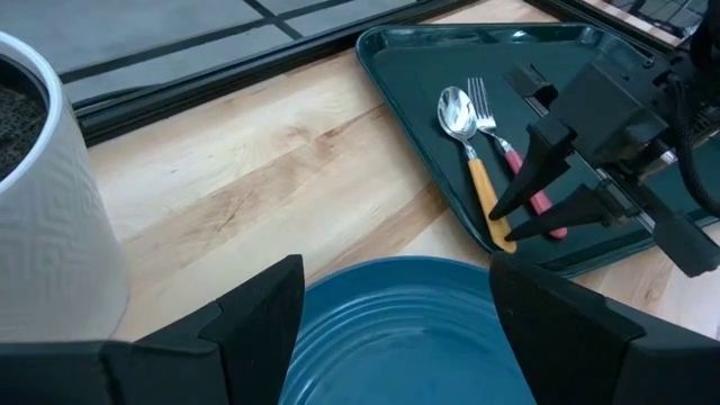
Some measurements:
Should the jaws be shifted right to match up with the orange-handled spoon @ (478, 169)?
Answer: yes
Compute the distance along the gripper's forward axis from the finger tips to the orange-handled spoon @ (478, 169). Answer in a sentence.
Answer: Looking down the gripper's axis, the fingertips are behind the orange-handled spoon @ (478, 169) by 0.241 m.
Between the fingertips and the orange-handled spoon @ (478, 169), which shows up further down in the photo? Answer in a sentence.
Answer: The fingertips are further down in the photo.
